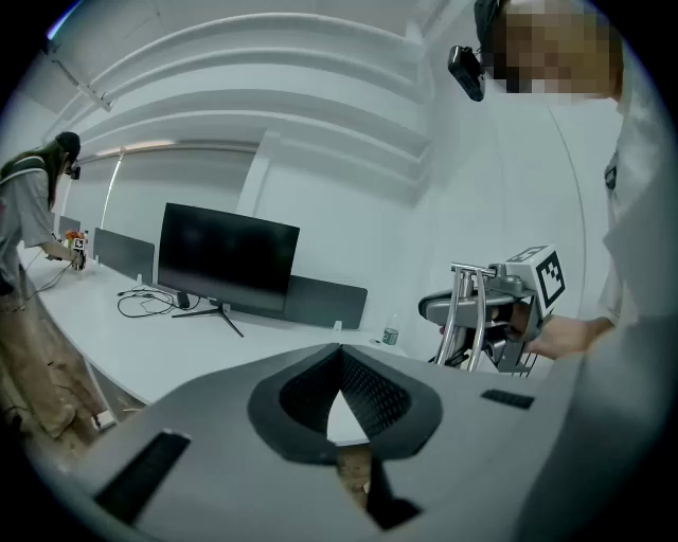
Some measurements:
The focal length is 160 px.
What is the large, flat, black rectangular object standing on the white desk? A computer monitor
I'm trying to tell which is farther from the camera, point (353, 204) or the spot at (480, 320). point (353, 204)
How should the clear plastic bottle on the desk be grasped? Grip it gently around its sides and keep it upright, so that it is neither crushed nor tipped over.
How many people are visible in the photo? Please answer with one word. Two
If you measured straight from the spot at (480, 320) to point (341, 346) with a ruler, what would you get in centimetres? 13.1
